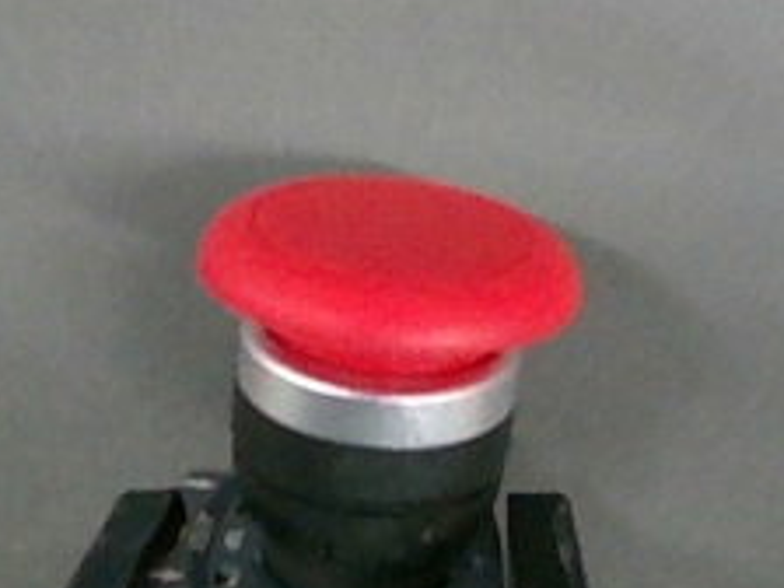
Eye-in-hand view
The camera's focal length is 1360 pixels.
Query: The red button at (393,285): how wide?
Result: Probably around 4.1 cm.
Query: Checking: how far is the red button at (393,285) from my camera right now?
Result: Looks like 14.1 cm.
